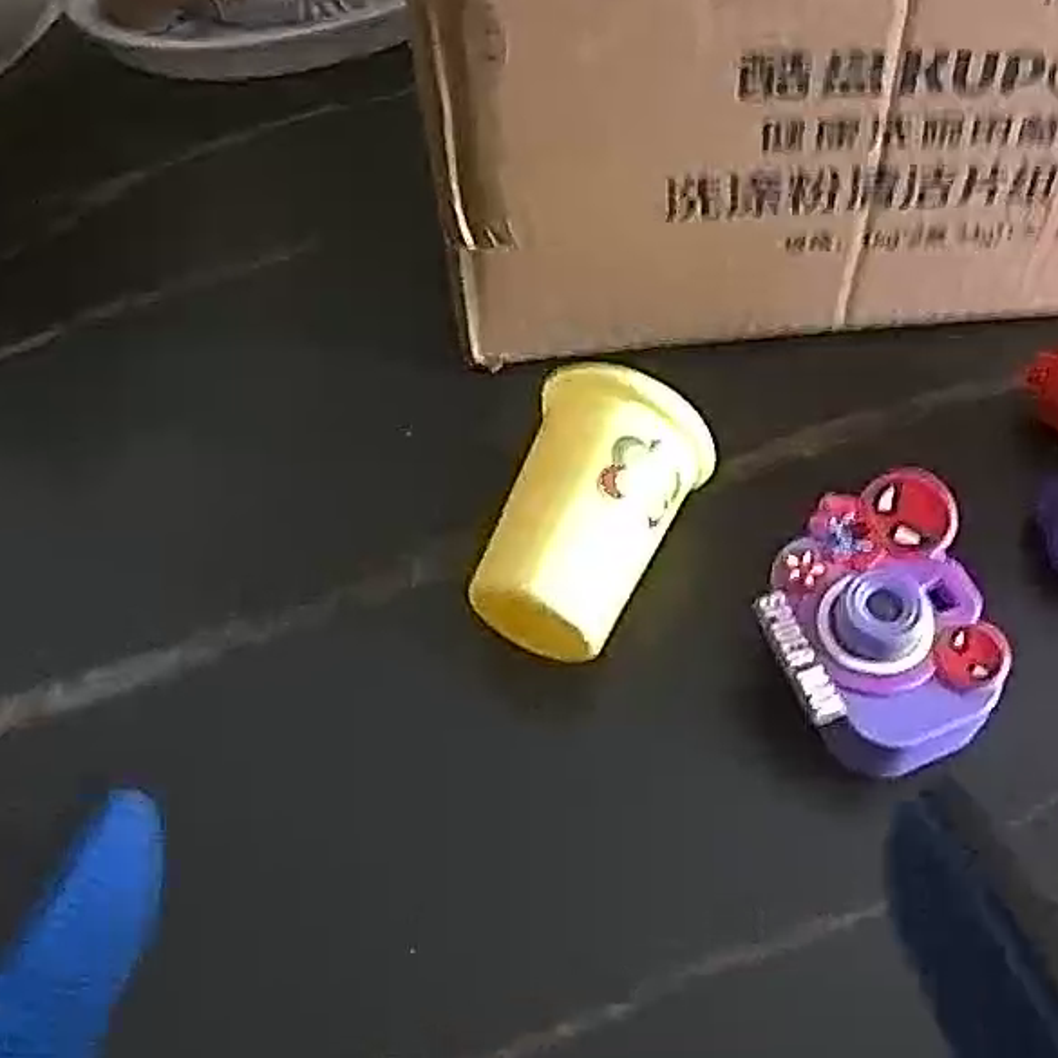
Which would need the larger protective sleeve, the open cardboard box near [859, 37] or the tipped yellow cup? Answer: the open cardboard box
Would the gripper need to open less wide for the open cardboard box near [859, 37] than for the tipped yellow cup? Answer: no
